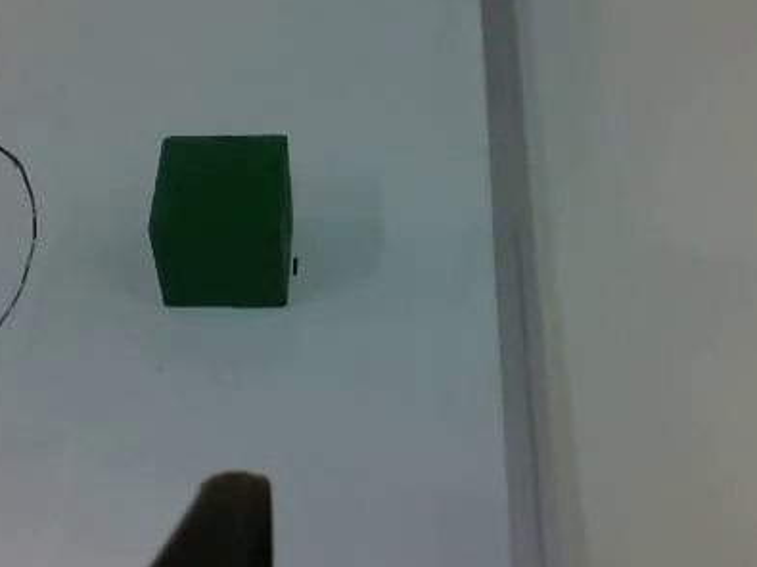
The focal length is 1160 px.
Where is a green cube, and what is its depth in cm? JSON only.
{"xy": [219, 215], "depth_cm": 42.3}
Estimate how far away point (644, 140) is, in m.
0.51
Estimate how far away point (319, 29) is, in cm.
56.6
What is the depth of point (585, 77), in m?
0.54
